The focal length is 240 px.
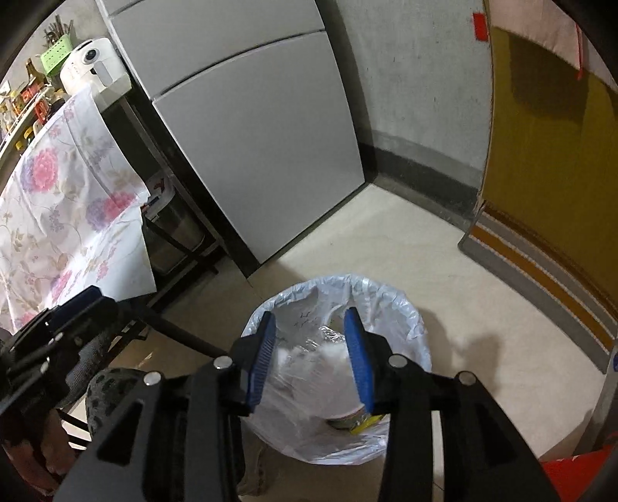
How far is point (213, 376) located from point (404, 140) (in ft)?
2.699

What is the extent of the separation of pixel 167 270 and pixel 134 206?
469 mm

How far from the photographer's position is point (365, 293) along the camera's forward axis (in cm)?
34.3

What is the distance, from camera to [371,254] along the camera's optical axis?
0.695m

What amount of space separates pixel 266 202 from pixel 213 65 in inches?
15.86

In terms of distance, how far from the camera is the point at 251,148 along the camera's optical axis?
0.534 m

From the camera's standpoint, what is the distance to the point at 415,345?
0.269 meters

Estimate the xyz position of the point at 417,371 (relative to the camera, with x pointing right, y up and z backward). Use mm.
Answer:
(38, -38, -70)

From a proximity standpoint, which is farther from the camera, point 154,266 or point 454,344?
point 154,266

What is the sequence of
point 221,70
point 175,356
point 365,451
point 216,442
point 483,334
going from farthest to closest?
point 175,356, point 483,334, point 221,70, point 365,451, point 216,442

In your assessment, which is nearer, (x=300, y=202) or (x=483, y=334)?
(x=483, y=334)

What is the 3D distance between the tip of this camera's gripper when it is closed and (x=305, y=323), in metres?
0.293

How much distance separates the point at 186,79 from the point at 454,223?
0.844 meters

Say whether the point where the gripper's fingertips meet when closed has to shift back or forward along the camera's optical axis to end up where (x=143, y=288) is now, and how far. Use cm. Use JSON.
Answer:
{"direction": "forward", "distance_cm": 9.6}

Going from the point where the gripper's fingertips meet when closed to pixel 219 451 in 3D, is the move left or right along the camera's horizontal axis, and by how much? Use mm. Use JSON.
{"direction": "left", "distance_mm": 22}

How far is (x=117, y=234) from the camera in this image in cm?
27.9

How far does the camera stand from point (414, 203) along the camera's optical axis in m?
0.764

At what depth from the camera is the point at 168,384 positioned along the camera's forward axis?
0.216 ft

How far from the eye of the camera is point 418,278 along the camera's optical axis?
60.1 centimetres

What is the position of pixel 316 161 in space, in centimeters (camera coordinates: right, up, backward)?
(2.5, 30.0, -67.7)

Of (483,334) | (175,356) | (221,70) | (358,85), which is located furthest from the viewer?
(175,356)

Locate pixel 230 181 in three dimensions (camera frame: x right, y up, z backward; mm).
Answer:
(-194, 197, -549)

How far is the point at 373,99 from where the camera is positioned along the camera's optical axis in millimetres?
631

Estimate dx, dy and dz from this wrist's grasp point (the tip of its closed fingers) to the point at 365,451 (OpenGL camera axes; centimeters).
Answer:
(6.4, -18.2, -7.3)

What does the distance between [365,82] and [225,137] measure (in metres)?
0.488

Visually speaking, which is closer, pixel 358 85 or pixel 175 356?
pixel 358 85
